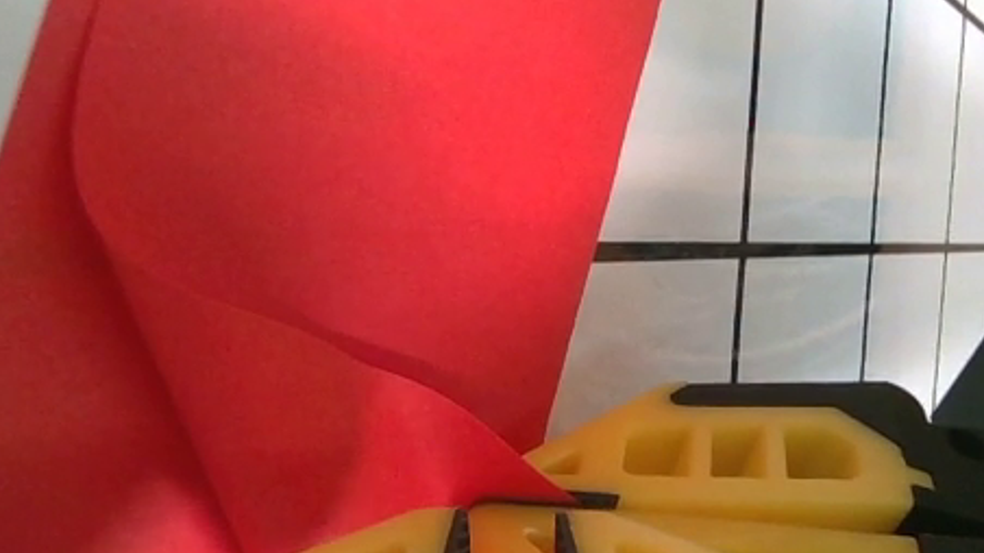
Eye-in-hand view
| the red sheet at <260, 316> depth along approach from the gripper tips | 2.3 cm |
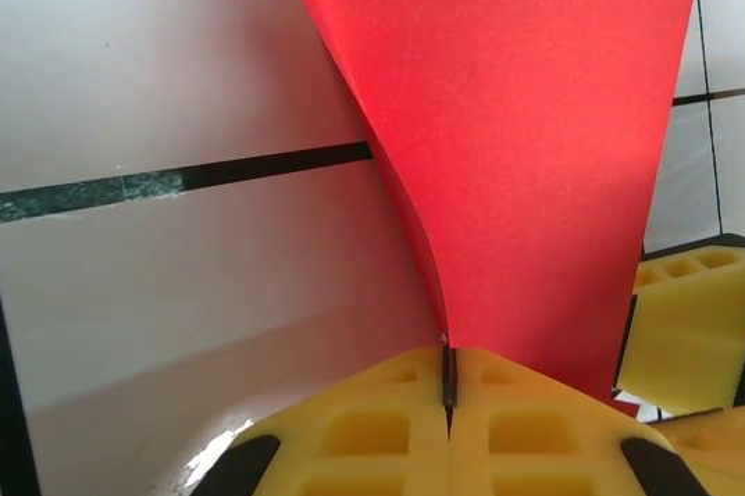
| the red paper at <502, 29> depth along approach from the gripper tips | 4.7 cm |
